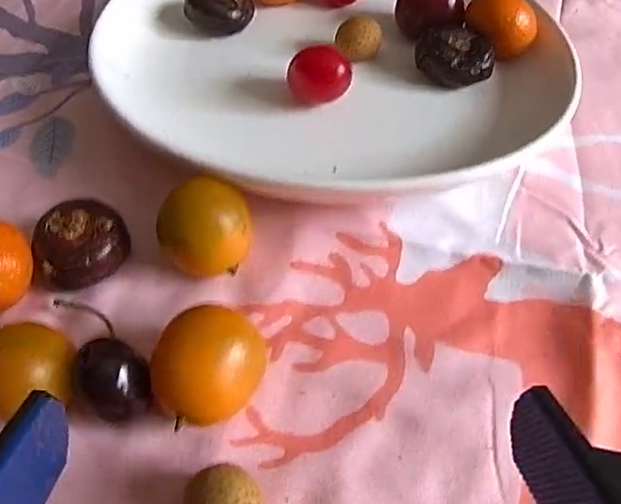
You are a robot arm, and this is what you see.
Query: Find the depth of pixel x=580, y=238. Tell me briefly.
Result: Around 9 inches.
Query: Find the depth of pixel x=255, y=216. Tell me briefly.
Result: Around 10 inches.
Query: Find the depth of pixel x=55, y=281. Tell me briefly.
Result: Around 8 inches.
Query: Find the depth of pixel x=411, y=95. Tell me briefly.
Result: Around 11 inches.
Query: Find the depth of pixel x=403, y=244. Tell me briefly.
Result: Around 9 inches.
